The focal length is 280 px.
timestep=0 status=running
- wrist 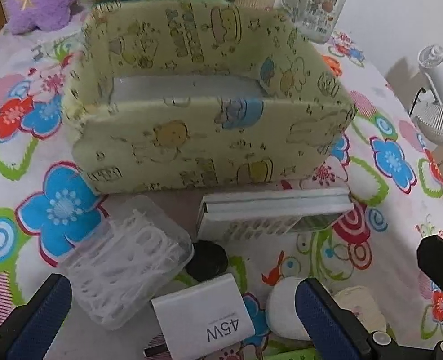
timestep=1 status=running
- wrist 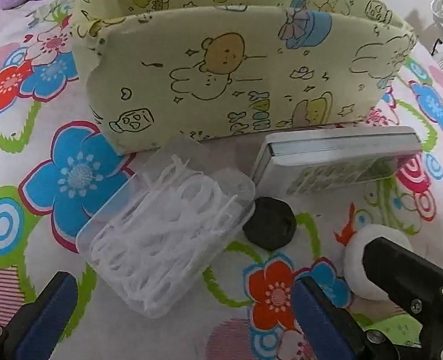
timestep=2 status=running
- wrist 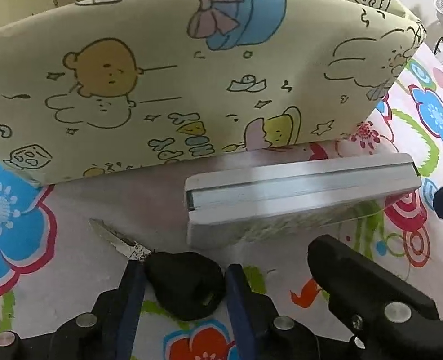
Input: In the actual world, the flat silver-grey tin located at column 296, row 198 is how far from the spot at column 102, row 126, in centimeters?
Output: approx. 7.8 centimeters
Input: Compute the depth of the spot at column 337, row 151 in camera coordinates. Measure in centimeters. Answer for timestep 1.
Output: approx. 14.2 centimeters
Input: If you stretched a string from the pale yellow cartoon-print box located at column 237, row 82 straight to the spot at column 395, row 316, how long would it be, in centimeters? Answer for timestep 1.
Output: approx. 17.2 centimeters
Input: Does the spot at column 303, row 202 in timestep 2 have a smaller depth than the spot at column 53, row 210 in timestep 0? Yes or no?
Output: yes
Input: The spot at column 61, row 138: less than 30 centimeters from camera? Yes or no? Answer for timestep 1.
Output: yes
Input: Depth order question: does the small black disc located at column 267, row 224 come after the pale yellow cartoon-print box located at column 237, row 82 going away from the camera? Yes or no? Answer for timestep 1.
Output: yes
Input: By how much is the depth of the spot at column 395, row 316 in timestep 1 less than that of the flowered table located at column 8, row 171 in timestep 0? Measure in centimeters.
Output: 6.6 centimeters
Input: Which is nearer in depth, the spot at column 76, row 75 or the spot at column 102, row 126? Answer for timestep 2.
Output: the spot at column 76, row 75
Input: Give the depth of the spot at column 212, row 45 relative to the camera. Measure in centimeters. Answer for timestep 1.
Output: approx. 10.5 centimeters
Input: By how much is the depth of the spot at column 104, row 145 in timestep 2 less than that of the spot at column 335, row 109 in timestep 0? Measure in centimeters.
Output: 6.6 centimeters
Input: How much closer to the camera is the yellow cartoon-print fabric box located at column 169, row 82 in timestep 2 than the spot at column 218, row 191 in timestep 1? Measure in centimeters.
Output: 6.1 centimeters
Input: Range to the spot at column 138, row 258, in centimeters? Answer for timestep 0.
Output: approx. 17.2 centimeters
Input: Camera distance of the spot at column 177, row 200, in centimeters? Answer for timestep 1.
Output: approx. 14.0 centimeters
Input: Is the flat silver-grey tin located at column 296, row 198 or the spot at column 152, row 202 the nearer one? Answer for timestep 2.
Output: the flat silver-grey tin located at column 296, row 198
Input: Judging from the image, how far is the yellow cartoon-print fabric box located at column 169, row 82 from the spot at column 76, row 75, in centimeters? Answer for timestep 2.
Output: approx. 2.9 centimeters
